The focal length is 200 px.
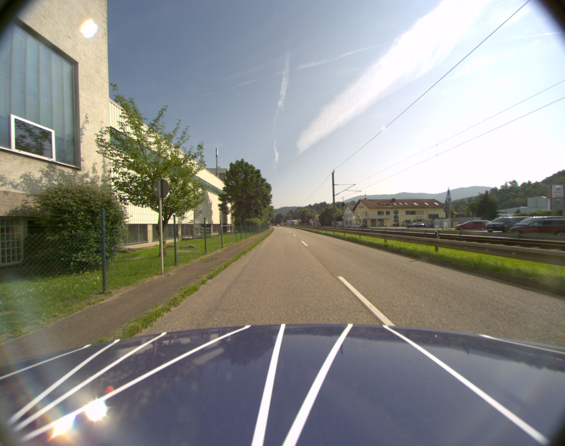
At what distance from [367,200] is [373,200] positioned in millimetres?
1963

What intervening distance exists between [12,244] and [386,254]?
13.7m

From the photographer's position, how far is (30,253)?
6579 millimetres

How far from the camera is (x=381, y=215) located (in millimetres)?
64317

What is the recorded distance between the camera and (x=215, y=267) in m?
7.59

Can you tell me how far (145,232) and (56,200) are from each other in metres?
12.2

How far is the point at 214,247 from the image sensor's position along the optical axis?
13.8 metres

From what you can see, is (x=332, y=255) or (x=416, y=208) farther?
(x=416, y=208)

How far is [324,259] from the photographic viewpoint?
9110 millimetres

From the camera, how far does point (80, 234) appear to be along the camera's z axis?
5545 millimetres

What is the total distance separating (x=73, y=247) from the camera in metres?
5.56

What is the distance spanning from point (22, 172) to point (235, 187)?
22.2m

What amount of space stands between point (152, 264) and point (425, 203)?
8173cm

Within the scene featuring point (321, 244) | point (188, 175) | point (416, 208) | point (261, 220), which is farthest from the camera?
point (416, 208)

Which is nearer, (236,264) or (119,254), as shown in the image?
(119,254)

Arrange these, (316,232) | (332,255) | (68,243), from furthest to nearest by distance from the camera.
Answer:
1. (316,232)
2. (332,255)
3. (68,243)

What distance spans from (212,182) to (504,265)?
33.0 meters

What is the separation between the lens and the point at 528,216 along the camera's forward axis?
191 ft

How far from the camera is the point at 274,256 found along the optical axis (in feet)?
33.5

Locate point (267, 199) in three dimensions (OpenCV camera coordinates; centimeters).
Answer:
(-247, -396, 3044)

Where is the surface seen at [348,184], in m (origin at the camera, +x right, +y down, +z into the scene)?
(10.19, -6.36, 31.18)

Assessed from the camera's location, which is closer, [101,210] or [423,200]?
[101,210]

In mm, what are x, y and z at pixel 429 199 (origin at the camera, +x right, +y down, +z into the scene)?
(53155, -9491, 72307)
